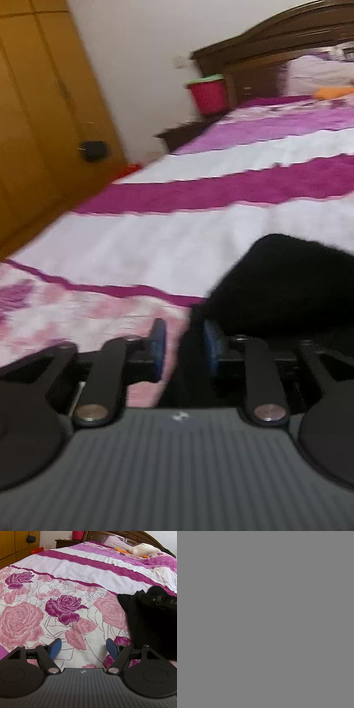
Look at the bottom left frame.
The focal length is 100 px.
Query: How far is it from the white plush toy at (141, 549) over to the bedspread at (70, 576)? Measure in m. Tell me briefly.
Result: It's about 1.421 m.
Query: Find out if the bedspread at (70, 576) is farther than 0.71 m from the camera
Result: No
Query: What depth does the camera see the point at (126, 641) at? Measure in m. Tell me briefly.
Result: About 0.192 m.
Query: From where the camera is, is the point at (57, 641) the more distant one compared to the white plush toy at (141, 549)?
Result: No
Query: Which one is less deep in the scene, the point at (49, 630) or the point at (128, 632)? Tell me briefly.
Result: I'd say the point at (49, 630).
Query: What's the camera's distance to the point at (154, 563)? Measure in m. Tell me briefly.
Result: Roughly 0.854 m.
